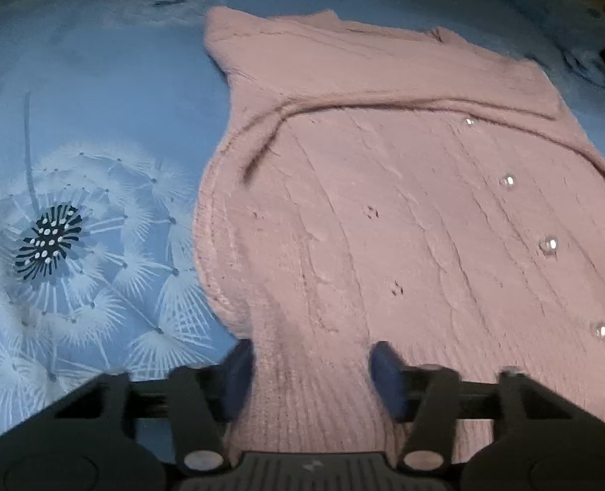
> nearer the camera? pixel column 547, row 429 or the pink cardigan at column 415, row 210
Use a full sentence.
Of the two, pixel column 547, row 429 and the pink cardigan at column 415, row 210, the one nearest the camera is pixel column 547, row 429.
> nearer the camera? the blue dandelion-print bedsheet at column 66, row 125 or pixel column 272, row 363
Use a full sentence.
Of the two, the blue dandelion-print bedsheet at column 66, row 125 and pixel column 272, row 363, the one nearest the camera is pixel column 272, row 363.
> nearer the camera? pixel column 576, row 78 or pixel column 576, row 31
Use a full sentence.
Of the two, pixel column 576, row 78 and pixel column 576, row 31, the one nearest the camera is pixel column 576, row 78.
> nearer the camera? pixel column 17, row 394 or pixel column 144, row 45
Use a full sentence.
Of the two, pixel column 17, row 394 and pixel column 144, row 45, the one nearest the camera is pixel column 17, row 394.
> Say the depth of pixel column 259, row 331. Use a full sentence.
Looking through the camera, pixel column 259, row 331 is about 0.143 m away.
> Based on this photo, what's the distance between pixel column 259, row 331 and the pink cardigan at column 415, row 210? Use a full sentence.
The segment joining pixel column 259, row 331 and the pink cardigan at column 415, row 210 has a length of 0.126 m.
